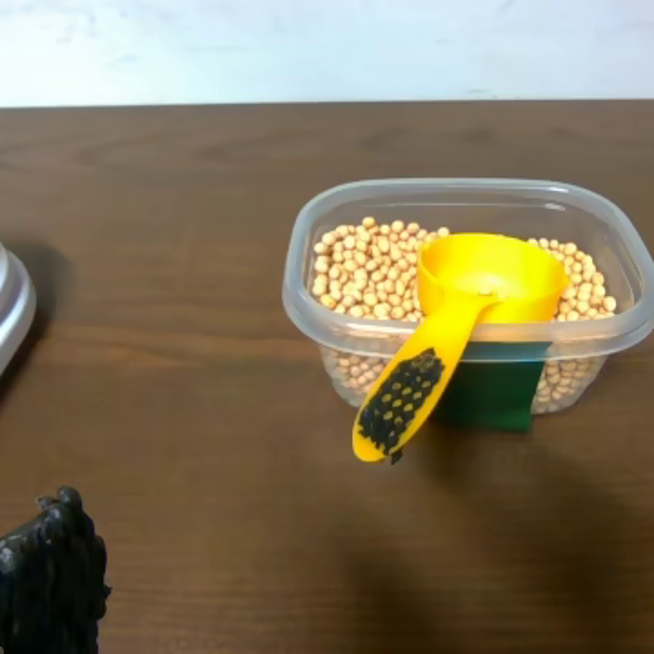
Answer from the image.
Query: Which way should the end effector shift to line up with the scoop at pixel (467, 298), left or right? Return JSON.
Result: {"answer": "right"}
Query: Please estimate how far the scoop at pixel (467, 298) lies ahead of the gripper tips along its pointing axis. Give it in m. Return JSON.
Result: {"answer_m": 0.14}
